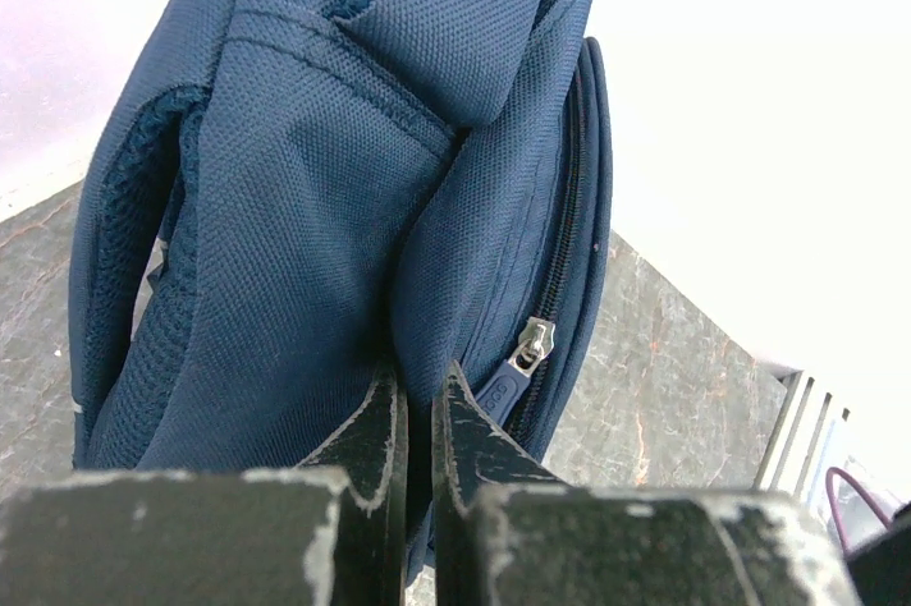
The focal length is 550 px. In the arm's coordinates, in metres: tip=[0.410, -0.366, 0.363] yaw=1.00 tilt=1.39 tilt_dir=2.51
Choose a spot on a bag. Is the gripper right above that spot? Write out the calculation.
Bag: pixel (352, 152)
Spot straight below the gripper: (423, 370)
Error right in the image: about -0.032 m
Error up in the image: about 0.013 m
Image right, in the arm's axes = (cos(yaw), sin(yaw)) = (cos(1.00), sin(1.00)) = (0.540, 0.841)
Image up, in the arm's axes = (-sin(yaw), cos(yaw)) = (-0.841, 0.540)
Move = error right * image right + error up * image up = -0.032 * (0.540, 0.841) + 0.013 * (-0.841, 0.540) = (-0.028, -0.020) m
Target = tip + move = (0.410, -0.366) + (-0.028, -0.020) = (0.382, -0.386) m
Distance to move = sqrt((-0.028)^2 + (-0.020)^2) = 0.034 m
Lined up (within 0.02 m)? 0.034 >= 0.02, so no
